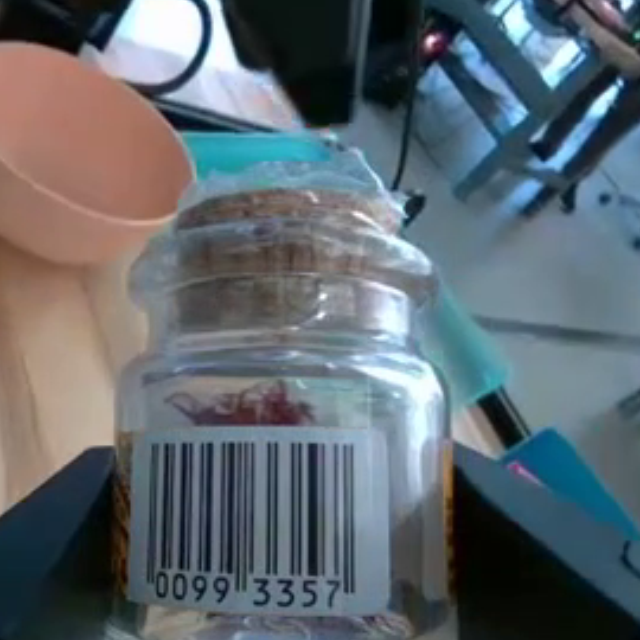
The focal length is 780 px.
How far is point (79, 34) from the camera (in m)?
0.488
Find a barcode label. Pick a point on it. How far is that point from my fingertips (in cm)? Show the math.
Where the fingertips would meet: at (287, 485), depth ~ 10.9 cm
Barcode label: at (259, 501), depth ~ 7.6 cm
Forward = object depth - fingertip depth = 7.6 - 10.9 = -3.3 cm
Right of the fingertips ~ -0.6 cm
Down from the fingertips ~ -0.4 cm
Straight-line distance = sqrt(forward**2 + right**2 + down**2) = sqrt((-3.3)**2 + (-0.6)**2 + (-0.4)**2) = 3.4 cm
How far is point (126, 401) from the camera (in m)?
0.088
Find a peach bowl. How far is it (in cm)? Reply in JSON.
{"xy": [69, 157], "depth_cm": 50.8}
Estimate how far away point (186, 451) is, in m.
0.080
